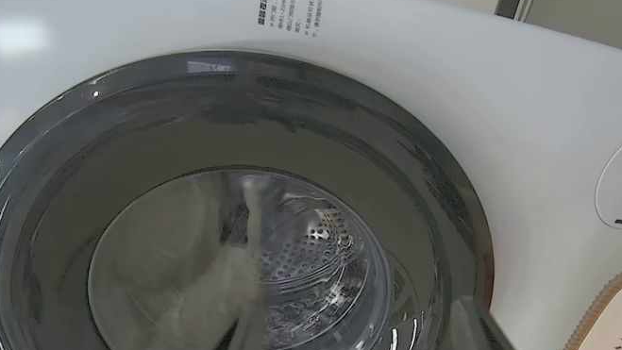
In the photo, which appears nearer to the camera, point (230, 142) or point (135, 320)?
point (230, 142)

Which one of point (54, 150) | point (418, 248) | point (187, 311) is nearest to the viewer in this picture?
point (54, 150)

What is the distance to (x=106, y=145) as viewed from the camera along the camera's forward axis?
0.371 meters

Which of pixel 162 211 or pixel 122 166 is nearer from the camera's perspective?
pixel 122 166

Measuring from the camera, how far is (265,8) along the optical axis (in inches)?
14.73

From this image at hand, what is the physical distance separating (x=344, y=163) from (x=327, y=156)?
1.6 centimetres

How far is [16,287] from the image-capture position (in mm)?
418

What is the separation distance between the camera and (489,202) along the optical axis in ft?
1.450

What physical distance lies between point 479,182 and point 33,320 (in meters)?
0.442

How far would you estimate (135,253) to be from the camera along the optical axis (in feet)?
1.521

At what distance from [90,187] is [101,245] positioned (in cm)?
7.4

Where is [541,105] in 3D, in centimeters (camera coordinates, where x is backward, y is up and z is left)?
(-40.8, 6.3, -20.7)

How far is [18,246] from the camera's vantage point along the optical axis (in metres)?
0.400

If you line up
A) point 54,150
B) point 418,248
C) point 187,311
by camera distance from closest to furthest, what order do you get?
point 54,150 → point 418,248 → point 187,311

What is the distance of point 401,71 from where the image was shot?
1.290ft

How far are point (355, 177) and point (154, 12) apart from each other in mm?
200

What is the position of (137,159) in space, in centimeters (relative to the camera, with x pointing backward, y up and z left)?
(-38.3, 1.1, 13.7)

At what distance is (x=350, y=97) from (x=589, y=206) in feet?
0.934

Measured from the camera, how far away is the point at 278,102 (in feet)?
1.193

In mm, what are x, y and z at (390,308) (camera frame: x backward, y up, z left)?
(-479, -143, -85)

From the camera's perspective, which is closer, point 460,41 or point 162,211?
point 460,41

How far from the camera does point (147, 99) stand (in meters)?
0.353

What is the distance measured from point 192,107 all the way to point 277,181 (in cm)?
12.2
